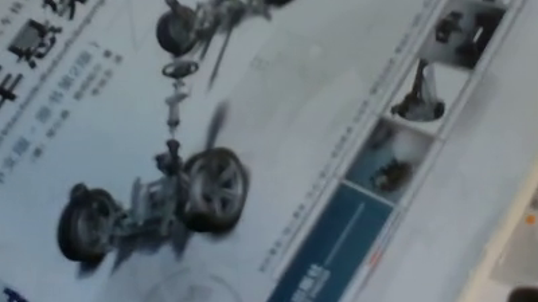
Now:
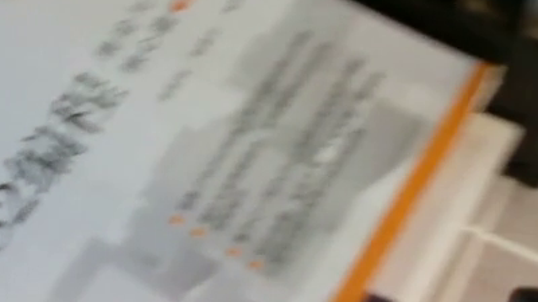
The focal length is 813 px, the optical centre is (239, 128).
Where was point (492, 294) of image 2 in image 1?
out of view
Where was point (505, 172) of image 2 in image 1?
out of view
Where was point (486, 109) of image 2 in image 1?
out of view
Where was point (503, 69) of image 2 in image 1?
out of view
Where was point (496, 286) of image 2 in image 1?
out of view
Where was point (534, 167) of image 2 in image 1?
out of view
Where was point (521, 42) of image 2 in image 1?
out of view
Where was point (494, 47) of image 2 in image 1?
out of view
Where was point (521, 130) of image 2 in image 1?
out of view
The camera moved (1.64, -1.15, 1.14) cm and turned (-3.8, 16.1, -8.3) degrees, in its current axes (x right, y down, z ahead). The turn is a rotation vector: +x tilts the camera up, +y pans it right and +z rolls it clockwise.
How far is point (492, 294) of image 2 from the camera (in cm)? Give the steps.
Same point in image 1: out of view, so can't triangulate
Estimated depth ≈ 33.7 cm
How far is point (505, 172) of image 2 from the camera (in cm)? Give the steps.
Same point in image 1: out of view, so can't triangulate
Estimated depth ≈ 35.3 cm
